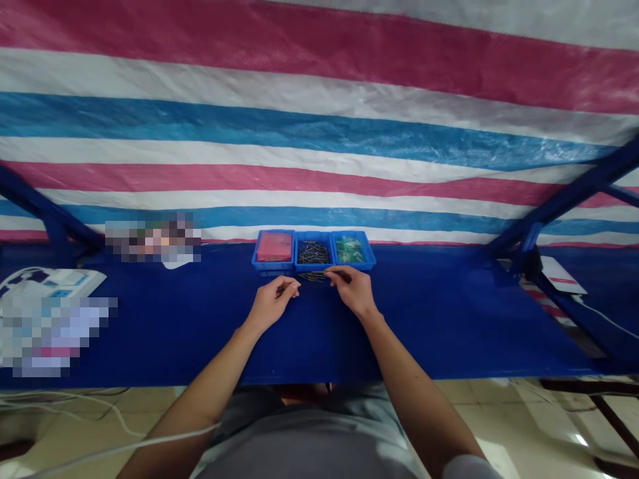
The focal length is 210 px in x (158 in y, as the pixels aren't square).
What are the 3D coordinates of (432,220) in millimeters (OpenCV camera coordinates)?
(309, -69, 570)

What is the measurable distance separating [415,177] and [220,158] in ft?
1.325

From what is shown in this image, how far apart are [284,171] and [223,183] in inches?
5.69

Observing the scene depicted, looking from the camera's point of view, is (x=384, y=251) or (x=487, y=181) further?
(x=384, y=251)

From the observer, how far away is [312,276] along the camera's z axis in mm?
506

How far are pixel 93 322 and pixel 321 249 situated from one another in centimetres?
52.2

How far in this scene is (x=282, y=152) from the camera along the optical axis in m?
0.411

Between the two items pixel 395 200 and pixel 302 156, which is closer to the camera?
pixel 302 156

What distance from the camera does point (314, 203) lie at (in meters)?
0.523

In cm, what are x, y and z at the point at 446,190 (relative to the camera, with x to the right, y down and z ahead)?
(30.3, -15.3, 49.8)

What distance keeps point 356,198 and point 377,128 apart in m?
0.207

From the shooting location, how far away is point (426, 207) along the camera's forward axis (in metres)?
0.549

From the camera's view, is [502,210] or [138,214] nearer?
[138,214]

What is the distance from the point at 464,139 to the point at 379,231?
12.53 inches

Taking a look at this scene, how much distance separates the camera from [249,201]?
0.500m

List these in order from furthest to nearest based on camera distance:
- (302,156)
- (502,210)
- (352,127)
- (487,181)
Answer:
(502,210)
(487,181)
(302,156)
(352,127)

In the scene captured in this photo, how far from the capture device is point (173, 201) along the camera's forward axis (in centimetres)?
47.0

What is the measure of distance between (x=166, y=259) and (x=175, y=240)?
0.060 metres

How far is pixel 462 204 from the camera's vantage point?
0.529m

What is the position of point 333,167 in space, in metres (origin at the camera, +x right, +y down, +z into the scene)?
(0.029, -0.196, 0.431)

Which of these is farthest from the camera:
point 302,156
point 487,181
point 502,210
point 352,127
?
point 502,210

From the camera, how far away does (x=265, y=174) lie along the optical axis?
457 mm

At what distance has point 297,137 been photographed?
1.260 ft
